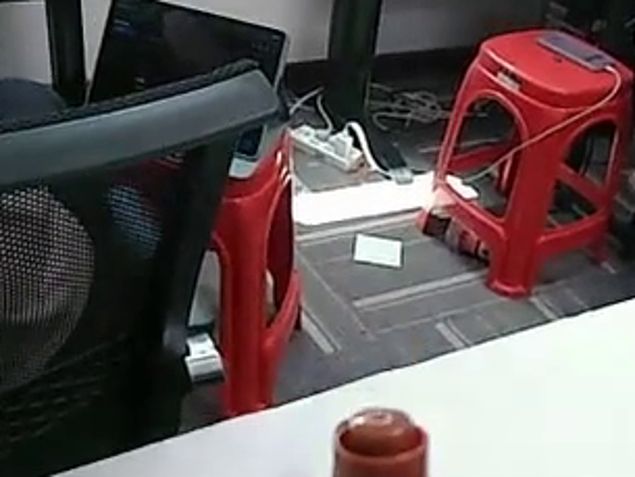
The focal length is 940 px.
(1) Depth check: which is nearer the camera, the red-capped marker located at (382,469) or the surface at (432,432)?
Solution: The red-capped marker located at (382,469) is the nearer one.
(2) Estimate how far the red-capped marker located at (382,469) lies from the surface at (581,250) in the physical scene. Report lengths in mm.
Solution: They're about 2140 millimetres apart.
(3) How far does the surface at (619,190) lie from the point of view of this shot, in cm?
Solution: Depth: 219.1 centimetres.
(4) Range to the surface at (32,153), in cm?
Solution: I'd say 50.5 centimetres.
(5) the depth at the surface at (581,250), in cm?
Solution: Roughly 217.2 centimetres from the viewpoint.
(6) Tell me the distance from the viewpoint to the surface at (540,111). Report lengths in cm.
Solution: I'd estimate 188.6 centimetres.
